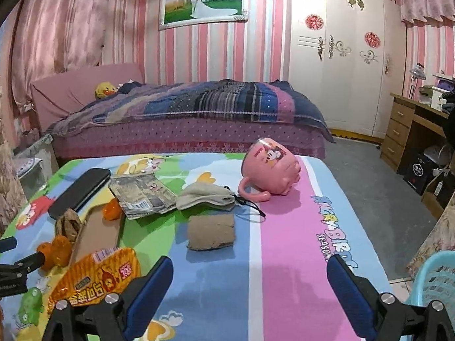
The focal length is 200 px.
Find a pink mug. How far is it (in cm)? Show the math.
Pixel: (270, 169)
Edges: (253, 201), (284, 146)
Apparent size = √((284 - 253)² + (201 - 146)²) = 63 px
True size ≈ 9.4 cm
Depth = focal length · true size / apparent size = 200 · 9.4 / 63 = 29.8 cm
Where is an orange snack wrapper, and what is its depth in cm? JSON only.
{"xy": [106, 271], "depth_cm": 16.6}
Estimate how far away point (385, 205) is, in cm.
114.1
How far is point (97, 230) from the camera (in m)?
0.233
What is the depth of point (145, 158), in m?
0.396
